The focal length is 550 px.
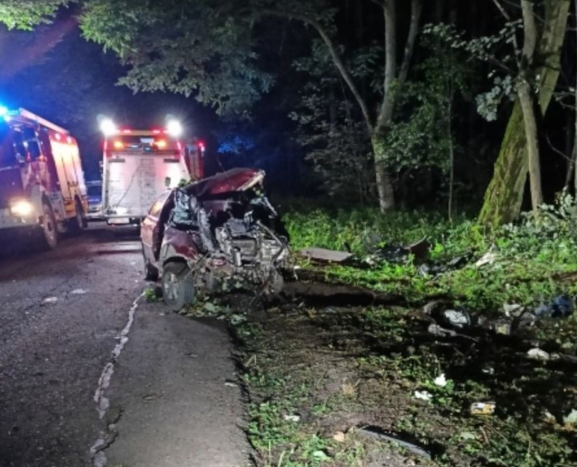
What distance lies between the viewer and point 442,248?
10238mm

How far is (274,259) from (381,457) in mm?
4254

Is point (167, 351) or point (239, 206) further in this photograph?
point (239, 206)

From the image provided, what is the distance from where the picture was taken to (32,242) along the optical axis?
46.7ft

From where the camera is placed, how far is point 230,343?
643 cm

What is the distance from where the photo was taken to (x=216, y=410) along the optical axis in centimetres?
475

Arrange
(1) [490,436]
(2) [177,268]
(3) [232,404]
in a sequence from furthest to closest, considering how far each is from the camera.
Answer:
(2) [177,268], (3) [232,404], (1) [490,436]

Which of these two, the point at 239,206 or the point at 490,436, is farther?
the point at 239,206

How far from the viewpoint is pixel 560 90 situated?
1338 cm

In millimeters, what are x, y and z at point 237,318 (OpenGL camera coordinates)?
(-671, -1123, -7276)

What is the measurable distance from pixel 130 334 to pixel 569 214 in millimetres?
7163

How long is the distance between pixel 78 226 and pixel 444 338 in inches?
560

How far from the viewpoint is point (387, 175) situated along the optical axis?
14143 millimetres

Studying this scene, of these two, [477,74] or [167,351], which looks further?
[477,74]

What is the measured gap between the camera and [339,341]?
20.2 ft

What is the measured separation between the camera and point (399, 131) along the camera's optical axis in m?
13.0

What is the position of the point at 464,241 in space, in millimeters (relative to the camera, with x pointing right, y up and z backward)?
(3295, -154, -10349)

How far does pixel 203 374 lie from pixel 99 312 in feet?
9.71

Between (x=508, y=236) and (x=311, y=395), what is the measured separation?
6.30m

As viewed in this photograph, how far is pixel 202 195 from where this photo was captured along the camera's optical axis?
8.36 meters

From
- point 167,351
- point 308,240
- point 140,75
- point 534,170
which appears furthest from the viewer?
point 140,75

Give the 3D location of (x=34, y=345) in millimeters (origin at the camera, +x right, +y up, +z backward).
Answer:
(-2994, -1319, -6487)

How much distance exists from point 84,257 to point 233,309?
616 centimetres
